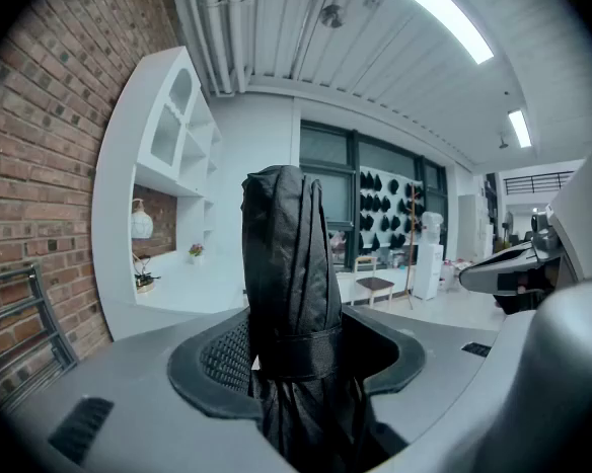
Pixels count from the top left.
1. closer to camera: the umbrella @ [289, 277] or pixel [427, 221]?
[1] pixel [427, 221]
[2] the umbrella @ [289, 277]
[2]
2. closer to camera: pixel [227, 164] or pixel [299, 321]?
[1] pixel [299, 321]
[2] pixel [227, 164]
[1]
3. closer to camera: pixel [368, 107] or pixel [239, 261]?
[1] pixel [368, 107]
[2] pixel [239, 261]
[2]
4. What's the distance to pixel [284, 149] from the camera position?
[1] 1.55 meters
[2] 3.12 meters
[1]
